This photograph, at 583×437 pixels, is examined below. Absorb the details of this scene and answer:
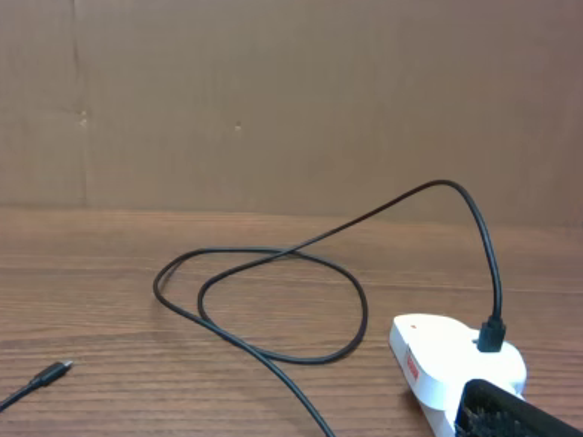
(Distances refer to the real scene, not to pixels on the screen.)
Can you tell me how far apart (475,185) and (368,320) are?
30.0 centimetres

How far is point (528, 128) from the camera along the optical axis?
0.63m

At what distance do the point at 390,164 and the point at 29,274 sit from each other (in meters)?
0.44

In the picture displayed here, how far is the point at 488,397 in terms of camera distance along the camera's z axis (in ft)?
0.30

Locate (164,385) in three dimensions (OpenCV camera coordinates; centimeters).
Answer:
(-9.3, 12.2, 33.9)

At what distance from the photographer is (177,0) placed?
52.2 centimetres

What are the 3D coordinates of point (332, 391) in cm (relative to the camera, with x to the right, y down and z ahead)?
(2.9, 12.6, 35.6)

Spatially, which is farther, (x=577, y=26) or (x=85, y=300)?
(x=577, y=26)

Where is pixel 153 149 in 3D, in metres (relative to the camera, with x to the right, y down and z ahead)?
(-0.172, -0.086, 0.586)

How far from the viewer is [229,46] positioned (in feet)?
1.80

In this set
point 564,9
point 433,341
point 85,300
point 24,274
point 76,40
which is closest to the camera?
point 433,341

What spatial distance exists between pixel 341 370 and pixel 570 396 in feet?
0.54

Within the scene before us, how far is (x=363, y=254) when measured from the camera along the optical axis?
555 mm

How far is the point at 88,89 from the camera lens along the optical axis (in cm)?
54.8

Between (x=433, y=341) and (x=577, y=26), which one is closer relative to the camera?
(x=433, y=341)

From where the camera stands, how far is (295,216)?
639mm

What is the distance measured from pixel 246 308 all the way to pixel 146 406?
5.49 inches

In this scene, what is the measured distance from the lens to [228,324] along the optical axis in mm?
414

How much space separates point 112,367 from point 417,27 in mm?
478

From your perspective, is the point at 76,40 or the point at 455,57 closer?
the point at 76,40

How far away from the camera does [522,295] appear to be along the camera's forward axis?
20.09 inches

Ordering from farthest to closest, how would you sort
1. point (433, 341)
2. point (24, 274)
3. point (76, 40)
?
point (76, 40), point (24, 274), point (433, 341)

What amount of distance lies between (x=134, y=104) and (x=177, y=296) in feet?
0.83
